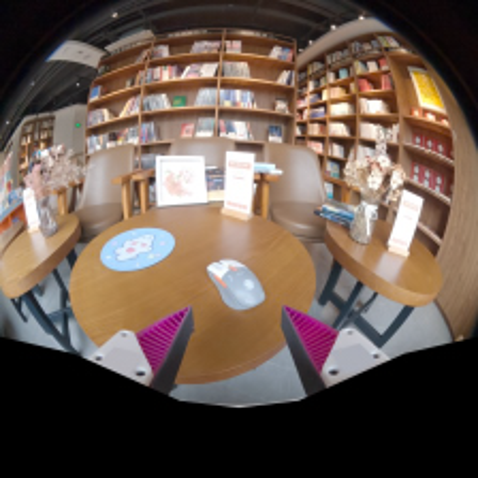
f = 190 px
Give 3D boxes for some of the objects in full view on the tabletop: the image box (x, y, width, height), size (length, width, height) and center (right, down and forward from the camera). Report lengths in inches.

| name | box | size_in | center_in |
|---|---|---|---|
| gray computer mouse | [207, 260, 58, 49] | [4.1, 2.2, 1.6] | [-0.3, 3.0, 12.3] |

